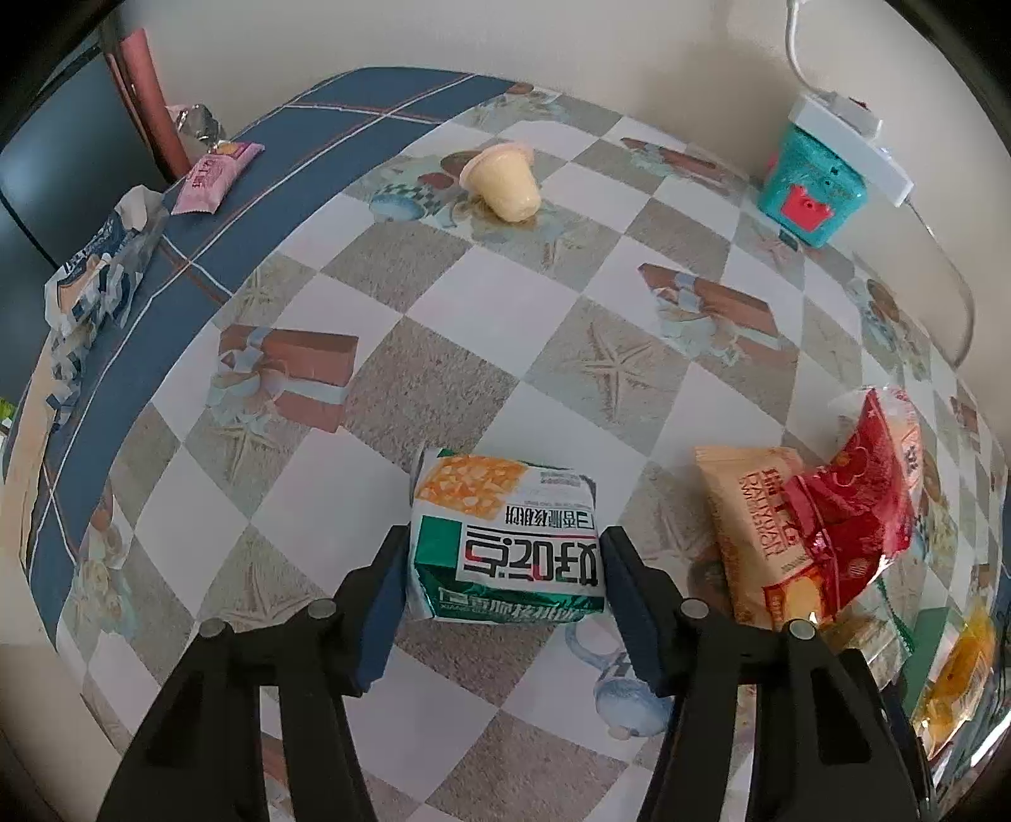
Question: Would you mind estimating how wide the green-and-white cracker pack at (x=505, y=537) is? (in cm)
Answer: 6 cm

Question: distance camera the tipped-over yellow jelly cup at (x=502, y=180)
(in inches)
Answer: 7 in

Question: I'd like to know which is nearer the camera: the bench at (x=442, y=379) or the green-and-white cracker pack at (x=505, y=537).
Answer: the green-and-white cracker pack

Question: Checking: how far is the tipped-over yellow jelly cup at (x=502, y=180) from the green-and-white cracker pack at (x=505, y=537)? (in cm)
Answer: 18 cm

